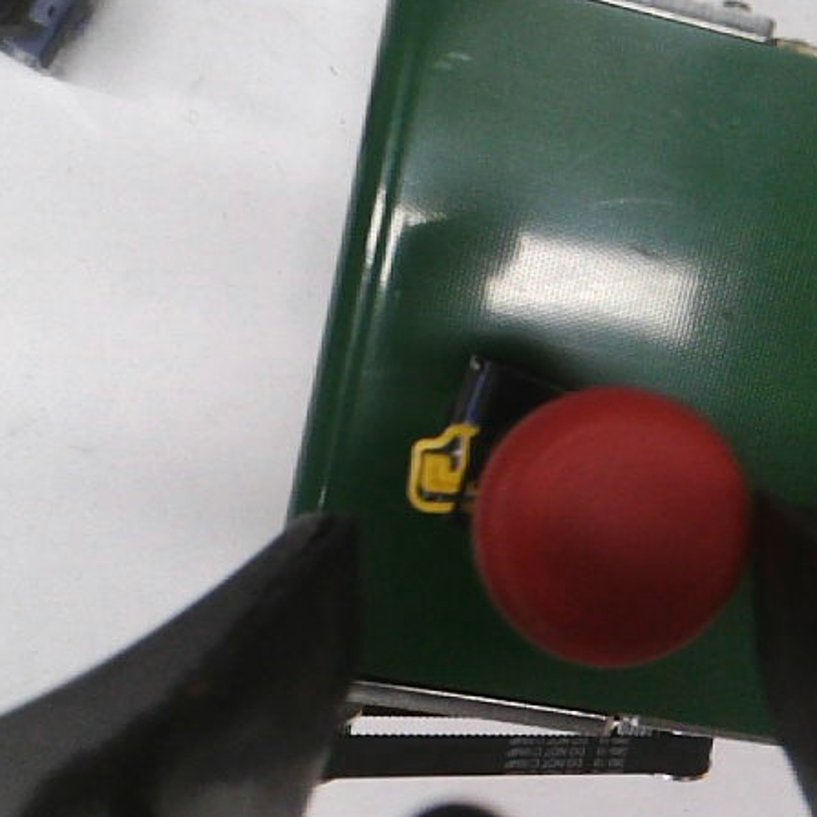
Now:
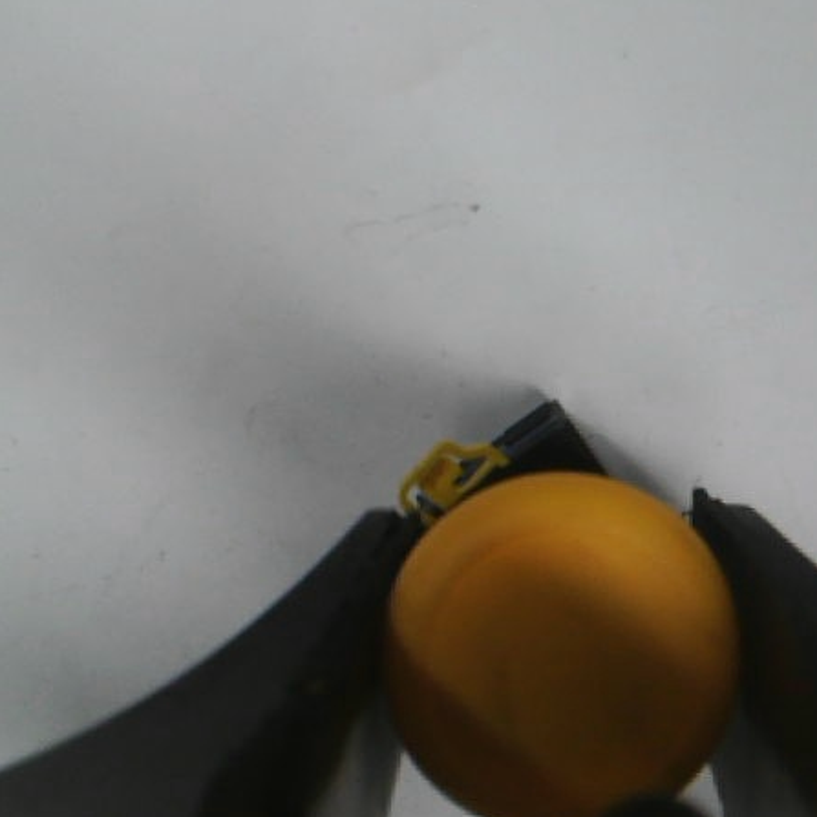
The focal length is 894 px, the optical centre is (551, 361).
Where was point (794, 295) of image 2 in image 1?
out of view
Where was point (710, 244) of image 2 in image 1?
out of view
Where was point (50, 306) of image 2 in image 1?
out of view
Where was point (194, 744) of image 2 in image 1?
on the gripper
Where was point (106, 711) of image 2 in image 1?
out of view
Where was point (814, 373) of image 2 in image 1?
out of view
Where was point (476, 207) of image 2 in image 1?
out of view
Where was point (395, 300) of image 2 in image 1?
out of view
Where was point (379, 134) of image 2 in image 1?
out of view
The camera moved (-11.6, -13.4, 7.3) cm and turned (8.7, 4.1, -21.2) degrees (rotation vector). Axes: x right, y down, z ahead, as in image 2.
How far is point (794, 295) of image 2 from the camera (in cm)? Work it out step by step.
In image 1: out of view, so can't triangulate
Estimated depth ≈ 17.8 cm
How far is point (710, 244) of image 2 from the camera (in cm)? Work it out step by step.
In image 1: out of view, so can't triangulate
Estimated depth ≈ 17.5 cm
